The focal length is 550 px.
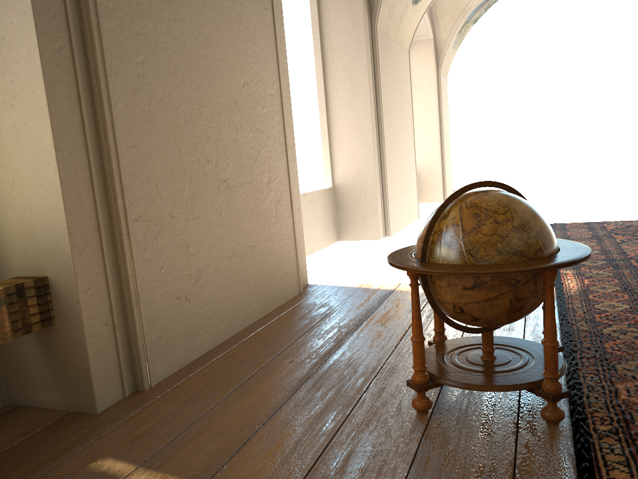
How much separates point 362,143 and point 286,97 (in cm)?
402

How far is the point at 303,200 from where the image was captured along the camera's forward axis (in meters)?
9.92

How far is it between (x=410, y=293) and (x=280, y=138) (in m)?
2.46

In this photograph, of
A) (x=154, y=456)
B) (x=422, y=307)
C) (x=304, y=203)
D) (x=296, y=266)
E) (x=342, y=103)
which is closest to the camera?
(x=154, y=456)

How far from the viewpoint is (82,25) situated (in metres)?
3.96

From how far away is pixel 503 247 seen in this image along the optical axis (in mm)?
3221

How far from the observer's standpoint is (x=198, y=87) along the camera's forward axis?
203 inches

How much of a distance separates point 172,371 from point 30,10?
2.88 metres

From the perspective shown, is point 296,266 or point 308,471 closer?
point 308,471

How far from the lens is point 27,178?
385 centimetres

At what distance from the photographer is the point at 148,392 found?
432cm

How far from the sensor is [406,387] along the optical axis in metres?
4.01

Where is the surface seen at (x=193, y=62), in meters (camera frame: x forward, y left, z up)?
(5.09, 1.16, 1.73)

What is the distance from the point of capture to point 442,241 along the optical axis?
3.39m

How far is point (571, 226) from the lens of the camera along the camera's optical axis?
1055 centimetres

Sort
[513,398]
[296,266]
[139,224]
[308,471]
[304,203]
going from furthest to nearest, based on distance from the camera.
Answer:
[304,203], [296,266], [139,224], [513,398], [308,471]

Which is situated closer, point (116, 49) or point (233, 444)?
point (233, 444)

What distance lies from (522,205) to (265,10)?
14.5 ft

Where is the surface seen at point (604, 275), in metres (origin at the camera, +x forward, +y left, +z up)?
(6.59, -3.40, -0.30)

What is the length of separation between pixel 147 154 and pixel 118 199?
522 mm

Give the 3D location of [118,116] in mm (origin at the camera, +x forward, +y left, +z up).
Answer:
(4160, 1513, 1005)

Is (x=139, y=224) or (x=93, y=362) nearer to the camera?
(x=93, y=362)

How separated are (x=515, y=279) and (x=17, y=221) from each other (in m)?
3.42
